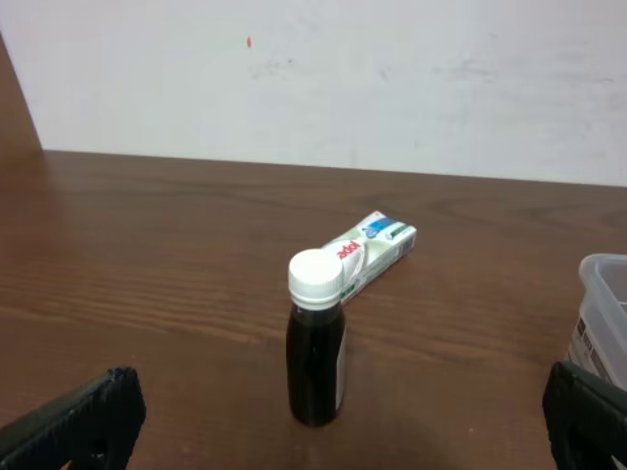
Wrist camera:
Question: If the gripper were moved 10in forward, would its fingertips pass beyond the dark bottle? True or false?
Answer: true

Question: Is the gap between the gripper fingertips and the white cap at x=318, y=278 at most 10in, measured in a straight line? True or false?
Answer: true

